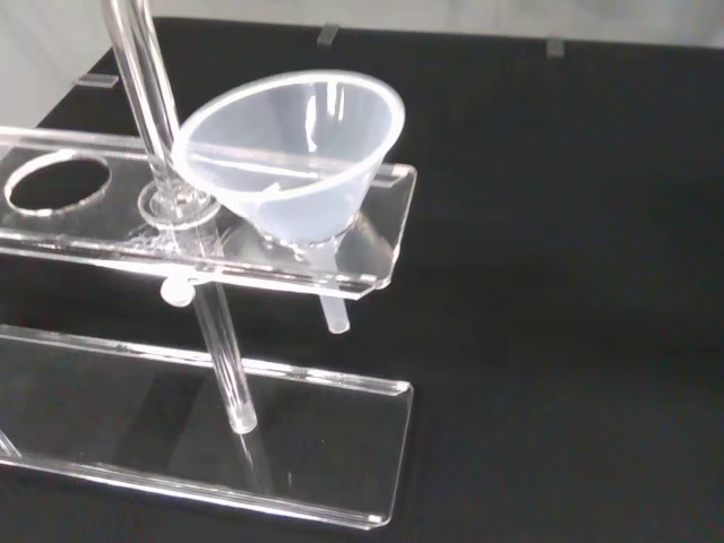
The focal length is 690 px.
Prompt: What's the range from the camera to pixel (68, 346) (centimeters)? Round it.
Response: 48 cm.

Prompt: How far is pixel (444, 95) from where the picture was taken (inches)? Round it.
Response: 28 in.

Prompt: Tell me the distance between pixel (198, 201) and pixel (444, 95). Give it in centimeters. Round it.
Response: 47 cm.

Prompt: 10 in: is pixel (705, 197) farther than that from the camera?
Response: Yes.

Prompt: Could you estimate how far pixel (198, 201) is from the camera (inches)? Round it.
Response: 12 in.

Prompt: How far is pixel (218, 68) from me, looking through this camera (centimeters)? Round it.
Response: 76 cm.

